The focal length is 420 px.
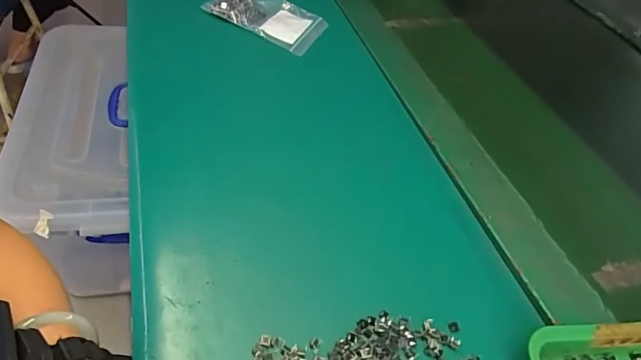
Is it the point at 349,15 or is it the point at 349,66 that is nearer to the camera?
the point at 349,66

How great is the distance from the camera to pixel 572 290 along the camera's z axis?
37.8cm

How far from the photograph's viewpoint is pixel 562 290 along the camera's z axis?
0.37 metres

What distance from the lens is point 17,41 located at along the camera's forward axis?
1.17 meters

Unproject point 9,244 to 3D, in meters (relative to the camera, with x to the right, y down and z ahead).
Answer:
(-0.230, 0.048, 0.282)

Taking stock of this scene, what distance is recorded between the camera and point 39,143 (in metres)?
0.92

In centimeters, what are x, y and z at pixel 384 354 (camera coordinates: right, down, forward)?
(4.0, 11.8, 30.1)

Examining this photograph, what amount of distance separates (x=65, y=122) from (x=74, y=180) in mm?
290

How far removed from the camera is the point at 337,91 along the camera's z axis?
19.68 inches

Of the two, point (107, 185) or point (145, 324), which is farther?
point (107, 185)

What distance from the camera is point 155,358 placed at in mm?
264

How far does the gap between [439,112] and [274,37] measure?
0.22 m

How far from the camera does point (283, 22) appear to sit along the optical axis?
563mm

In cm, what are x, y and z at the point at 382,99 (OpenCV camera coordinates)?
(6.6, -9.3, 48.5)

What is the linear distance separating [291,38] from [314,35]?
0.04 metres

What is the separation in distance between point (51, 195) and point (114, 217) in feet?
0.44

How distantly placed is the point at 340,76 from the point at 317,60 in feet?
0.13

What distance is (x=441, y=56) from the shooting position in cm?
66.2

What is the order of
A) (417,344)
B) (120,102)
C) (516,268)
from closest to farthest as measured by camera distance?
(417,344)
(516,268)
(120,102)

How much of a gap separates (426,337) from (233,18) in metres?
0.43

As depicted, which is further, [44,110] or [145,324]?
[44,110]

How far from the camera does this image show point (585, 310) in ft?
1.22

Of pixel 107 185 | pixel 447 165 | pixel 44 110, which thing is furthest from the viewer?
pixel 44 110
